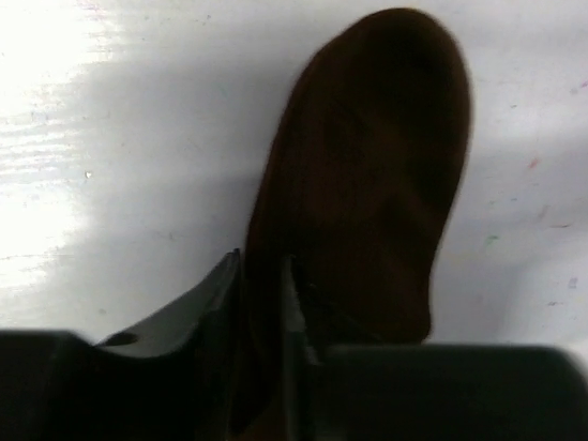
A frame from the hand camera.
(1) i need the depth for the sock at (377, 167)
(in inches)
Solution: 6.3 inches
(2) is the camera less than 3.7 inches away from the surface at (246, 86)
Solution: no
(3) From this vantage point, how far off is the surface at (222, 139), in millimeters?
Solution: 142 millimeters
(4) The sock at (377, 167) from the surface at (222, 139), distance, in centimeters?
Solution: 6.0 centimeters
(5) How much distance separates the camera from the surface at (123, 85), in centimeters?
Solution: 12.7 centimeters
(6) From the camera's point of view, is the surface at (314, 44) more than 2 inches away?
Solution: yes
